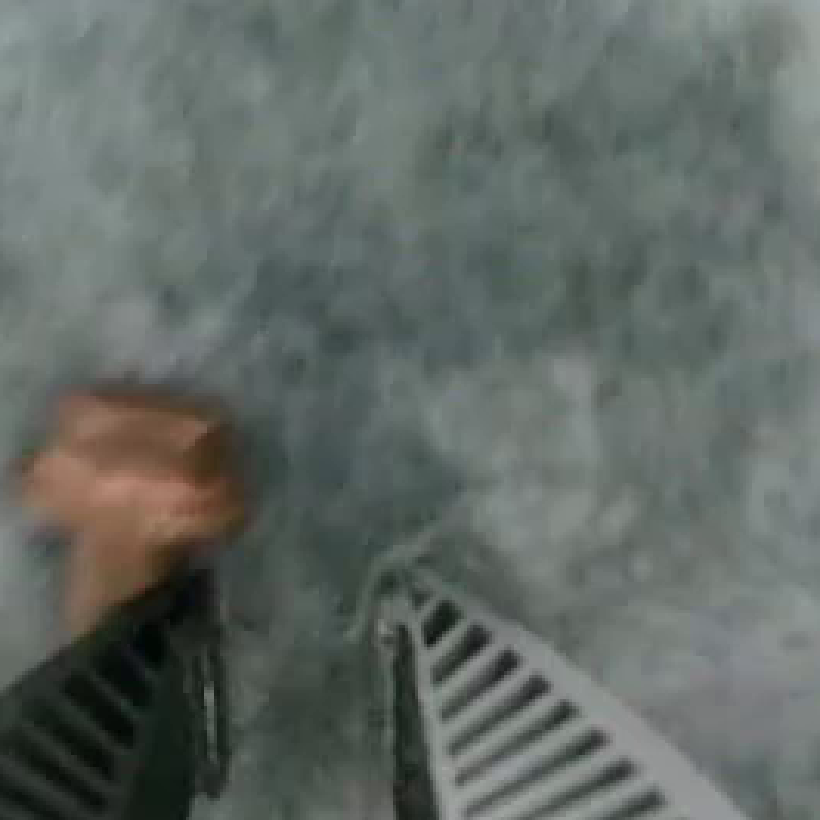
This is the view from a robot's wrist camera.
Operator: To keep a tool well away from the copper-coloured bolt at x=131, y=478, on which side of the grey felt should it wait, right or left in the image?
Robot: right
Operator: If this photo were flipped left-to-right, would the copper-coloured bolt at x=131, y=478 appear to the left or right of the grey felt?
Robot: right
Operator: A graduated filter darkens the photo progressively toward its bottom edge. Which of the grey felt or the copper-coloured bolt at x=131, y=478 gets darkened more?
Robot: the copper-coloured bolt
